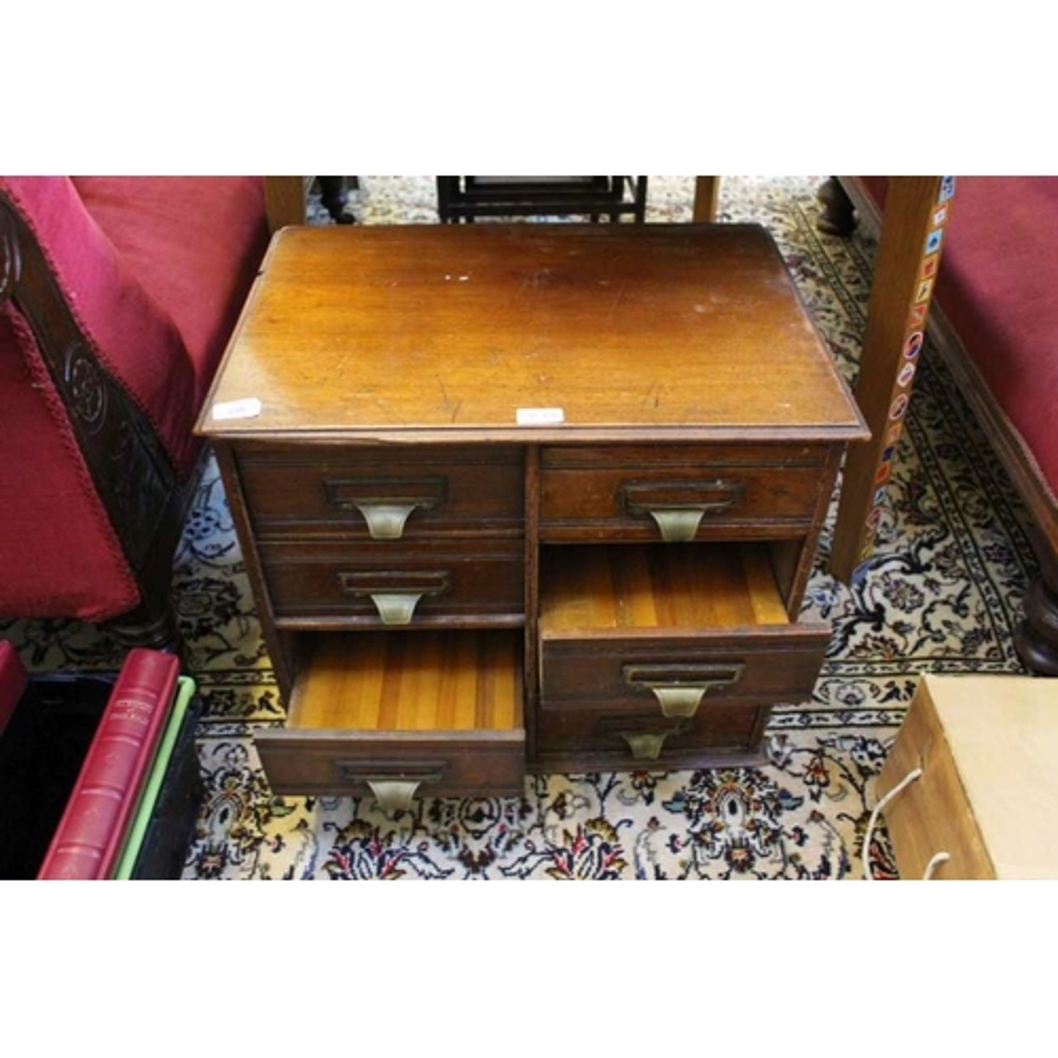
<question>how far is the mahogany cabinet top at (530,337) from the table leg at (889,354) in real life
Round it.</question>
<answer>0.4 m</answer>
<question>I want to know how far the table leg at (889,354) is from the camera. Round it.</question>
<answer>1.4 m</answer>
<question>how much farther is the spot at pixel (629,832) compared to the drawer front at (384,491)
Round it.</question>
<answer>0.2 m</answer>
<question>Estimate the distance between the camera and the mahogany cabinet top at (530,337). Round it.</question>
<answer>1.2 m</answer>
<question>depth of the spot at pixel (904,618) relative to the spot at pixel (951,699), how much more
Round it.</question>
<answer>0.3 m</answer>
<question>Depth of the red book at (113,769) from the viewer? Round it.</question>
<answer>1.2 m</answer>
<question>Let me know the depth of the spot at pixel (295,618). Round it.</question>
<answer>1.3 m</answer>
